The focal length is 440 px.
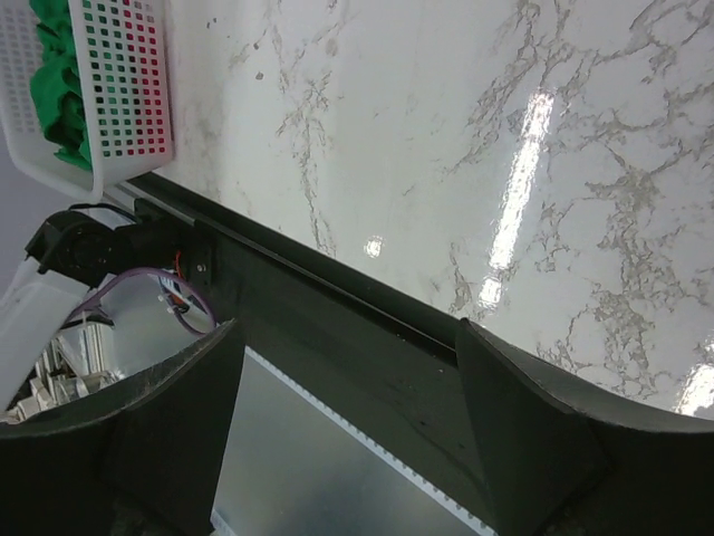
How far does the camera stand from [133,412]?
0.076 metres

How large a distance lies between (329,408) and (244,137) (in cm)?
28.1

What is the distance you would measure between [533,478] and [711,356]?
0.198 m

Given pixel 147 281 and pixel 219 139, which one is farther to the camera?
pixel 147 281

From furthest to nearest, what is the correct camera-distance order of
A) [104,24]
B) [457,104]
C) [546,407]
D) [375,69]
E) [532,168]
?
[104,24], [375,69], [457,104], [532,168], [546,407]

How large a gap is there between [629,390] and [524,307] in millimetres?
73

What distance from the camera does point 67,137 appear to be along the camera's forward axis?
1.750ft

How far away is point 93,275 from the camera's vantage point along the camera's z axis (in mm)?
472

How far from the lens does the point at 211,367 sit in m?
0.114

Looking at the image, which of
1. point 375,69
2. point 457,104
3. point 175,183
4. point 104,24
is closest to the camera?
point 457,104

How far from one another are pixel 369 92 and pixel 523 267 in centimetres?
16.8

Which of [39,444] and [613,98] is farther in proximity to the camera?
[613,98]

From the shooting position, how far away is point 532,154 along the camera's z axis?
10.05 inches

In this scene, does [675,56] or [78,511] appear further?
[675,56]

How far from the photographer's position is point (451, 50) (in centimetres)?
27.3

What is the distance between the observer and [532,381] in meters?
0.091

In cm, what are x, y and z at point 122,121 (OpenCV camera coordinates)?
(-24.3, -15.4, 45.1)

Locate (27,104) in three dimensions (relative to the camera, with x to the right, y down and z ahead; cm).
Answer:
(-47.5, -23.9, 62.6)

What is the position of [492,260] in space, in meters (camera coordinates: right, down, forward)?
(0.091, -0.006, 0.287)

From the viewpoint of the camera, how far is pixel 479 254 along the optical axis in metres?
0.293

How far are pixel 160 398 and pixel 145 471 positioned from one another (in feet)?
0.043

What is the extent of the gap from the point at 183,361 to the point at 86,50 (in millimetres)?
430

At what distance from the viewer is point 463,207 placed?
29.3cm
